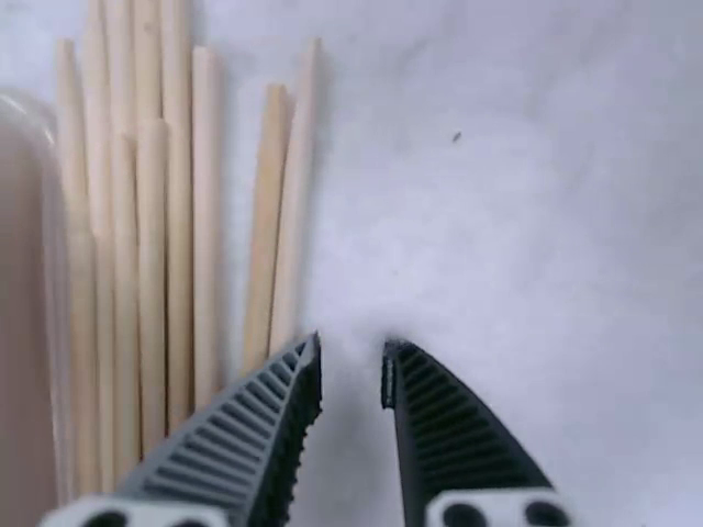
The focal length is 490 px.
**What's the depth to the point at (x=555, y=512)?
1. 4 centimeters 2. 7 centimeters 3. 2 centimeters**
2

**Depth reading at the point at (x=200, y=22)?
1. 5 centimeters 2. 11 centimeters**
2

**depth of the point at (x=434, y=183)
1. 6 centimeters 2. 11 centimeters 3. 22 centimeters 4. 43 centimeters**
2

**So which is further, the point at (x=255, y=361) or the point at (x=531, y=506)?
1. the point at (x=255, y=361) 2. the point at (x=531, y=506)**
1

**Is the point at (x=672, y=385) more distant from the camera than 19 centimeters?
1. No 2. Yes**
1

